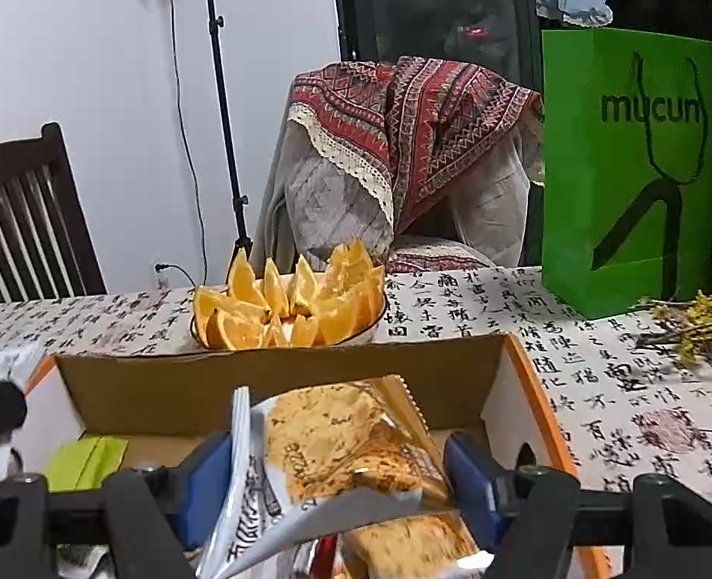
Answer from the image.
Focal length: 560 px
From the camera's point of view, which is nearer: the spot at x=26, y=282 or the spot at x=707, y=69? Tell me briefly.

The nearer one is the spot at x=707, y=69.

How far does the camera sit from the spot at x=54, y=260? Tell me briefly.

It's roughly 1038 millimeters from the lens.

Depth of the spot at x=653, y=261 from the viewer? Tell me briefly.

It's 495 millimeters away.

What is the distance between the spot at x=653, y=261 and the spot at x=573, y=283, measured point to point? Tell me briefly.

I'd say 88 millimeters.

Distance of the spot at x=70, y=105 from the lens? Tell me briefly.

Looks like 1173 millimeters.

Say which is more distant from the camera: the spot at x=573, y=283 or the spot at x=424, y=182. Tell me briefly.

The spot at x=424, y=182 is further away.

Any idea how far the spot at x=26, y=282 is from the spot at x=707, y=69? Tell me briefly.

Best guess: 1103 millimeters.

What distance is there between the spot at x=424, y=182 and the spot at x=70, y=105? Tell me briefly.

They're about 864 millimeters apart.

